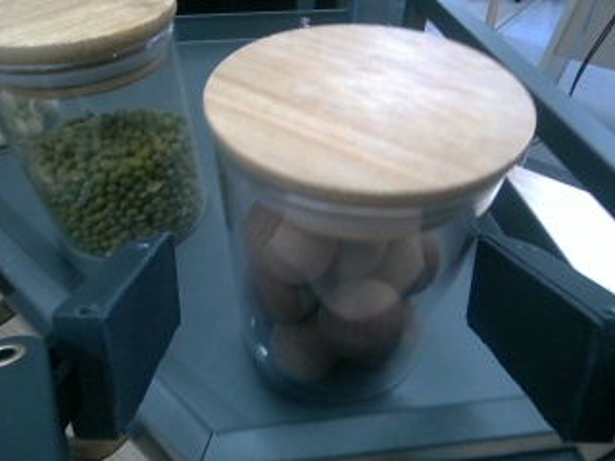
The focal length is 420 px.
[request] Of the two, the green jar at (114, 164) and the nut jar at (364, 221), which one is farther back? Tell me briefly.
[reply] The green jar, by depth.
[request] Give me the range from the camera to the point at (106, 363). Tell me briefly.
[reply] Approximately 6.5cm.
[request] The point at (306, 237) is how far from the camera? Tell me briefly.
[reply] Estimated at 8.2cm.
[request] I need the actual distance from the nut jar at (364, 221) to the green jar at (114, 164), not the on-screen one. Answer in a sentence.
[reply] I get 9.7cm.
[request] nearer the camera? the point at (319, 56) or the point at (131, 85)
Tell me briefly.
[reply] Looks like the point at (319, 56).
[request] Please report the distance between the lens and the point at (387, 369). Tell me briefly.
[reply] Looks like 12.1cm.
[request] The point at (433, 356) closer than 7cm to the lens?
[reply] No.
